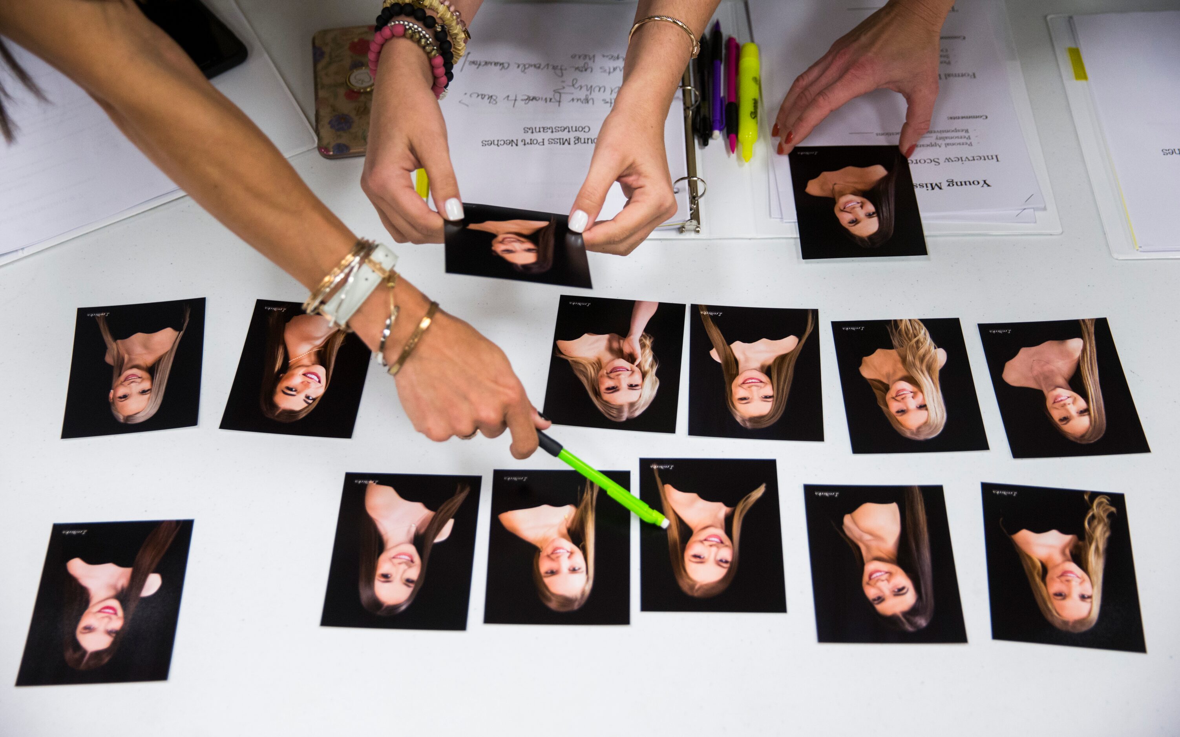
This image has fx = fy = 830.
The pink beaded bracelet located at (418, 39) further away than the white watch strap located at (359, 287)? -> Yep
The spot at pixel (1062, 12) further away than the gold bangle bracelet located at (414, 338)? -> Yep
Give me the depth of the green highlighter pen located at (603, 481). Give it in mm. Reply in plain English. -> In this image, the depth of the green highlighter pen located at (603, 481) is roughly 583 mm.
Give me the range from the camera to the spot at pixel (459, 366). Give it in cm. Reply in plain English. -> Along the camera's viewing axis, the spot at pixel (459, 366) is 54.6 cm out.
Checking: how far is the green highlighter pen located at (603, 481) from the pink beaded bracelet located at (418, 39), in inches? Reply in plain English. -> The vector from the green highlighter pen located at (603, 481) to the pink beaded bracelet located at (418, 39) has a length of 14.3 in.
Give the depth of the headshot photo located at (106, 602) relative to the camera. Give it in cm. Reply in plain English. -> In this image, the depth of the headshot photo located at (106, 602) is roughly 57.4 cm.
